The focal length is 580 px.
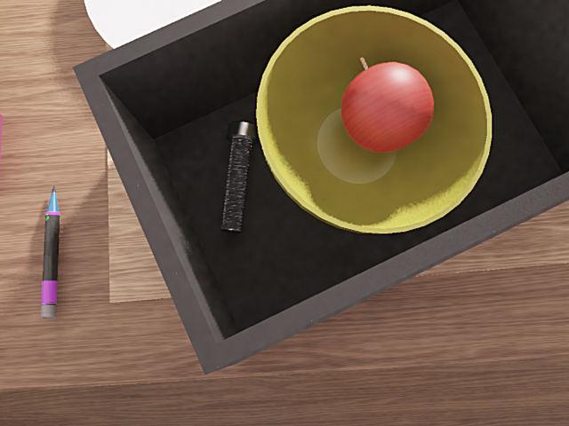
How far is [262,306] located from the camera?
0.432m

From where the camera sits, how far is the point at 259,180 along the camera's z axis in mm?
453

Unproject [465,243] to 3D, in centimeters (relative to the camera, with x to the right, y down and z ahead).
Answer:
(10.0, 1.7, 31.7)

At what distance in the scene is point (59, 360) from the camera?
0.437 meters

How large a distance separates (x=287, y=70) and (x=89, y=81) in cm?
12.3

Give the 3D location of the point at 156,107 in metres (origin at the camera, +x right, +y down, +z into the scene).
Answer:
(-0.093, -0.076, 0.419)

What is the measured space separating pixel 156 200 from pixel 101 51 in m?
0.211

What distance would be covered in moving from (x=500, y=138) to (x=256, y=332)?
260 millimetres

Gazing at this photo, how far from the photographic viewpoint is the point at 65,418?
3.689 feet

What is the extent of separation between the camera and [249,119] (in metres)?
0.464

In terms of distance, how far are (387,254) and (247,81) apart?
6.70 inches

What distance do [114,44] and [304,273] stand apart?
0.238 m

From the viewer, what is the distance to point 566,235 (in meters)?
0.433

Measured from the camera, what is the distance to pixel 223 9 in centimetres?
35.5

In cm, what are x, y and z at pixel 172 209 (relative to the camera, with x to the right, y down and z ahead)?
(-7.5, -0.2, 38.9)

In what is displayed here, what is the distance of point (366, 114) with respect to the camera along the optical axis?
1.164ft

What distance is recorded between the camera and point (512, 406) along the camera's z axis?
107.9 cm
